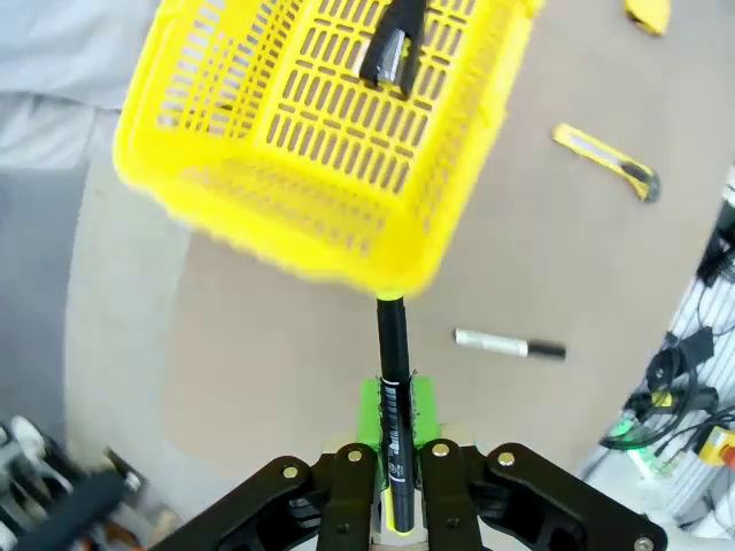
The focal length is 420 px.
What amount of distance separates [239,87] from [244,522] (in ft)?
1.270

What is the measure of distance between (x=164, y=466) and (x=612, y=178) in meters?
2.143

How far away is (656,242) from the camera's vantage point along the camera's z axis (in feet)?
1.328

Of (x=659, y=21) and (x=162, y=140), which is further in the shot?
(x=659, y=21)

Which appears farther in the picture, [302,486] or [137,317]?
[137,317]

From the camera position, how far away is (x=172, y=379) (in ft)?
1.779

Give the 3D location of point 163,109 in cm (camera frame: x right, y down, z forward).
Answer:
(-16.1, -13.7, 28.9)

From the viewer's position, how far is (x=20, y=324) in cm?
173.6

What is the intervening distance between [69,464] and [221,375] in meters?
2.353

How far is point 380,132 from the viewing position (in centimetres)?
41.8

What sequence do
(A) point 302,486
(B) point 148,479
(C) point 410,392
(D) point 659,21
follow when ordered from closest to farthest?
(A) point 302,486
(C) point 410,392
(D) point 659,21
(B) point 148,479

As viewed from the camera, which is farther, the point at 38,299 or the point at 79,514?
the point at 38,299

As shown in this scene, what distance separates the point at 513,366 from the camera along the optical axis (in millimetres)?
465

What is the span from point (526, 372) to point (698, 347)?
1.283 feet

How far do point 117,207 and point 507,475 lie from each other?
5.753 ft

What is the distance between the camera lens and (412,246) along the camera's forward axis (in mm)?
296

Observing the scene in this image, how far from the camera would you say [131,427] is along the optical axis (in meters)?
1.742

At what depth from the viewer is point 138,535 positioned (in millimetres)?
1972

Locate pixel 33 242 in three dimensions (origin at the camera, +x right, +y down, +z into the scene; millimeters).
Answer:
(-1638, -183, 1594)

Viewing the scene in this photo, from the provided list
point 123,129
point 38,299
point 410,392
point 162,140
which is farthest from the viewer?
point 38,299

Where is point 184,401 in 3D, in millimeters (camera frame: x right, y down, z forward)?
(-261, 176, 549)

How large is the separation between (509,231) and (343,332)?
220mm

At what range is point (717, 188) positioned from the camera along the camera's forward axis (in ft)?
1.226
